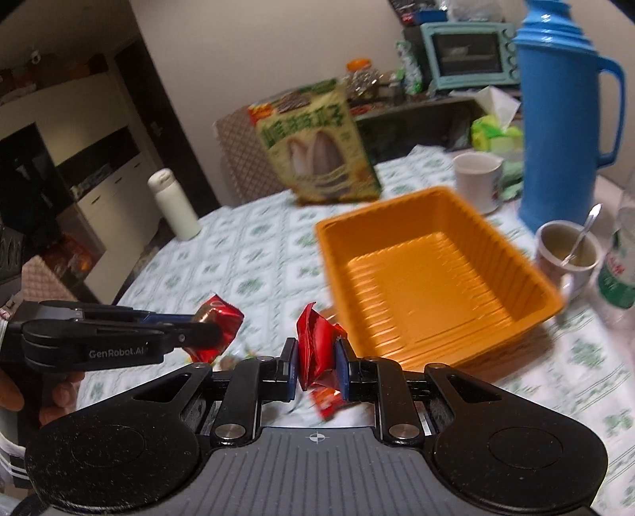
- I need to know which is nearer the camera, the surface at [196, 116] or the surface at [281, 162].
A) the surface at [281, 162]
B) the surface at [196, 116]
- A) the surface at [281, 162]
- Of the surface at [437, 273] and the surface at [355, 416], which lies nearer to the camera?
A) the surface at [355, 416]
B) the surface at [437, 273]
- A) the surface at [355, 416]
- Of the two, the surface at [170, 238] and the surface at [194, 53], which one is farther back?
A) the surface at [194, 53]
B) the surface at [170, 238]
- B) the surface at [170, 238]
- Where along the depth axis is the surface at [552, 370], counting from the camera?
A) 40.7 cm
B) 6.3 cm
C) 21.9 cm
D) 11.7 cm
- C) 21.9 cm
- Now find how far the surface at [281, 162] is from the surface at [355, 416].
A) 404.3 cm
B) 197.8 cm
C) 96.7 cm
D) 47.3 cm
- D) 47.3 cm
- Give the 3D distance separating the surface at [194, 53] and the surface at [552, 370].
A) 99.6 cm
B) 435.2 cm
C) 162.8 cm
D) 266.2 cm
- C) 162.8 cm
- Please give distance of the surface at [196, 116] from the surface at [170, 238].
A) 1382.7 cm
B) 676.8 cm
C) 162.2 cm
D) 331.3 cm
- C) 162.2 cm
